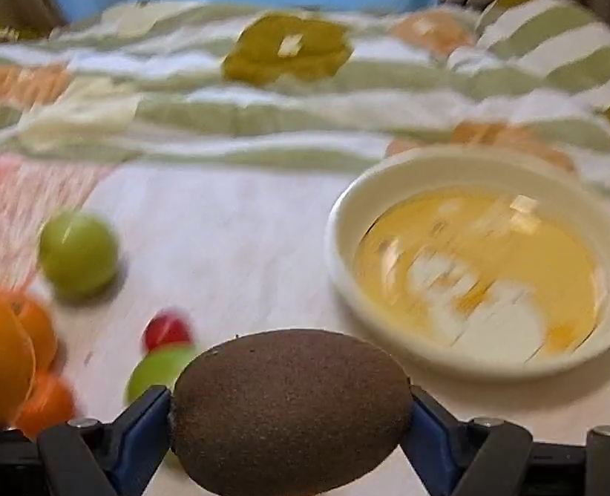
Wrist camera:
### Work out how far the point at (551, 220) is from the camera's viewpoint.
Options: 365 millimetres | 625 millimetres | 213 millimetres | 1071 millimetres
365 millimetres

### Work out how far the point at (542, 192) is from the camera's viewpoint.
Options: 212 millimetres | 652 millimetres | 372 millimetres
372 millimetres

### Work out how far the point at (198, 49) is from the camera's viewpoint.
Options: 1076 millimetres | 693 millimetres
1076 millimetres

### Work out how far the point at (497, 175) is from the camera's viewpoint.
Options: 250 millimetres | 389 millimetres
389 millimetres

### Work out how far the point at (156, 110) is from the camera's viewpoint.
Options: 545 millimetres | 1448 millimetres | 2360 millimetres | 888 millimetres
888 millimetres

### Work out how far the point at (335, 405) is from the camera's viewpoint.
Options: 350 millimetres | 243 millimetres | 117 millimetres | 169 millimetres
117 millimetres

